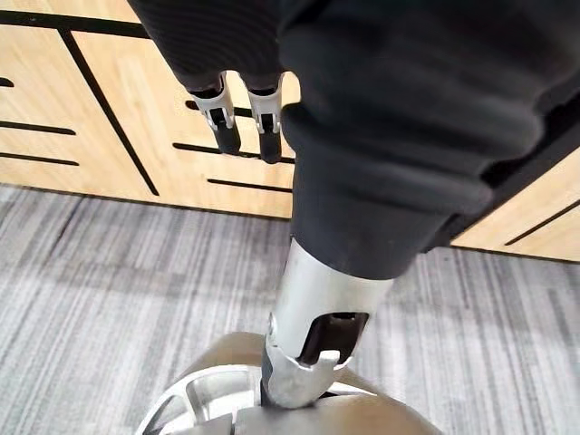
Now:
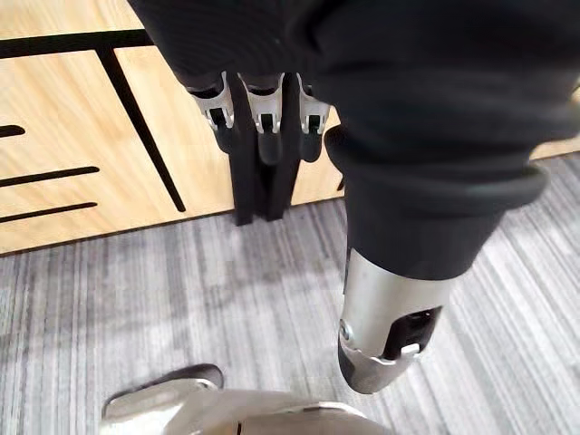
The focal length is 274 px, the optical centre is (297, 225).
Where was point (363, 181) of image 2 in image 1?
on the gripper
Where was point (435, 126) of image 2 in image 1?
on the gripper
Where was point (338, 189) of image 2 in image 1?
[505, 244]
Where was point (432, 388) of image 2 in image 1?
out of view
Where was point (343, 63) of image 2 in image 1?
on the gripper
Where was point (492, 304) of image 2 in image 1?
out of view
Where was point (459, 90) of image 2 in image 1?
on the gripper
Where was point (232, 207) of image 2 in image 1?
hidden
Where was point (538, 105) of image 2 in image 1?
on the gripper
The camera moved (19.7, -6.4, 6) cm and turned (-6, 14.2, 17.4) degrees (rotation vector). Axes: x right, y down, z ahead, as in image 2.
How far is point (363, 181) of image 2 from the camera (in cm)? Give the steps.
In image 1: it moves with the camera, so can't triangulate
Depth by eye ~ 7.5 cm
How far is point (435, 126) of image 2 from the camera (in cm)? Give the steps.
In image 1: it moves with the camera, so can't triangulate
Depth by eye ~ 5.9 cm
